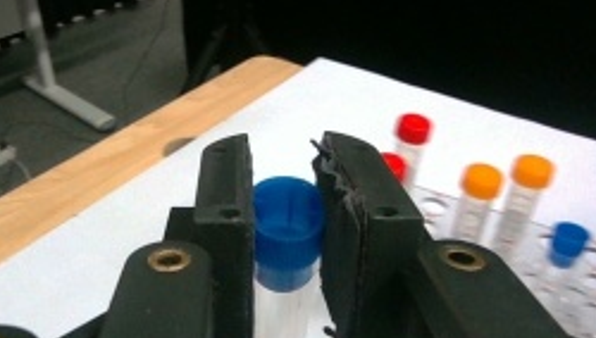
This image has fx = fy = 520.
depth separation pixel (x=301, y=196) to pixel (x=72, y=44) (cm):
206.9
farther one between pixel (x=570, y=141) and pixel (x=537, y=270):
pixel (x=570, y=141)
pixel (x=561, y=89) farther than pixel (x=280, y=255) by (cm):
91.2
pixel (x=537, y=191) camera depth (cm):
31.4
